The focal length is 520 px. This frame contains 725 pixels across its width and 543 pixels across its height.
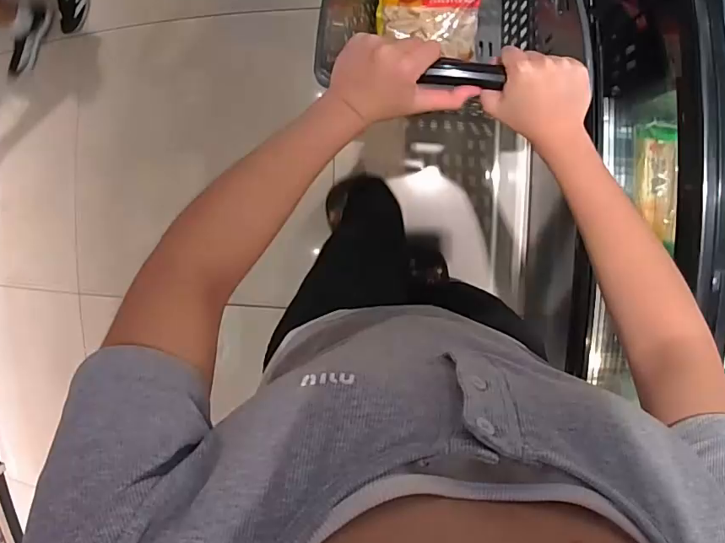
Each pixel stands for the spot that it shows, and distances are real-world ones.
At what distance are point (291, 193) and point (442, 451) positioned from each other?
0.855 ft

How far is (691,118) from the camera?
17.94 inches

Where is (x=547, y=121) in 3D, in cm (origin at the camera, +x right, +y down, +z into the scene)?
(15.7, -12.8, 40.9)

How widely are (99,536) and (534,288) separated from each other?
1.189 metres

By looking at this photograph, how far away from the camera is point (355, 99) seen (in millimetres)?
433

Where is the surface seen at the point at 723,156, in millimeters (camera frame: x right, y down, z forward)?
(381, -120, 442)

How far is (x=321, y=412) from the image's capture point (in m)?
0.225

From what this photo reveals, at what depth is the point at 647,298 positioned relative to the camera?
1.111ft

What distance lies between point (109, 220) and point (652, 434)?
1.375 metres

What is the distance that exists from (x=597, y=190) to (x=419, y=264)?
0.830m

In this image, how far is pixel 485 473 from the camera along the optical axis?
210mm

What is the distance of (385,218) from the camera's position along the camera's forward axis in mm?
981

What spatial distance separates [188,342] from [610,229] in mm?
320

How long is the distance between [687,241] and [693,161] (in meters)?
0.087

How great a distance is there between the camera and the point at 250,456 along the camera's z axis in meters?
0.206

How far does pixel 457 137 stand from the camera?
122.1cm

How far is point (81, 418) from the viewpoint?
21.4cm

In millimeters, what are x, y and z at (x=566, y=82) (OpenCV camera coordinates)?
(173, -161, 398)
